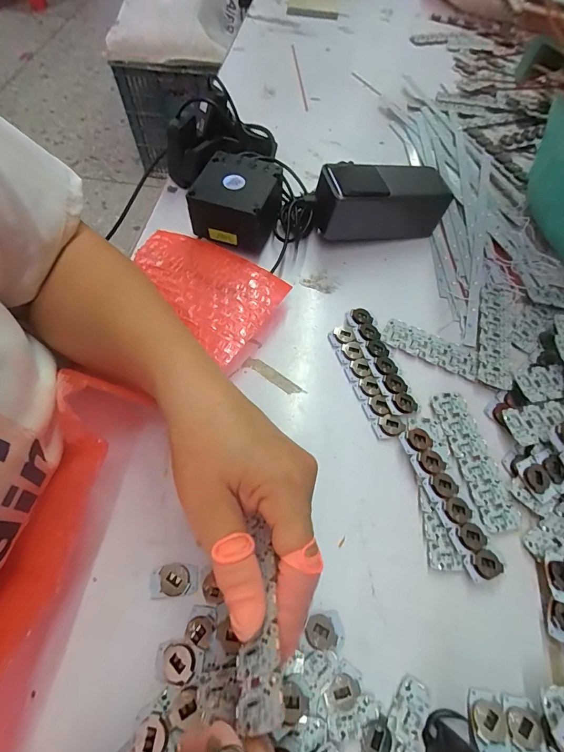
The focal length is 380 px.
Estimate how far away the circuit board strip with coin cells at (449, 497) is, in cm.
27.1
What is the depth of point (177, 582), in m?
0.244
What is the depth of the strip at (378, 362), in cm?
32.7
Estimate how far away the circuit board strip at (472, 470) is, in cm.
29.0
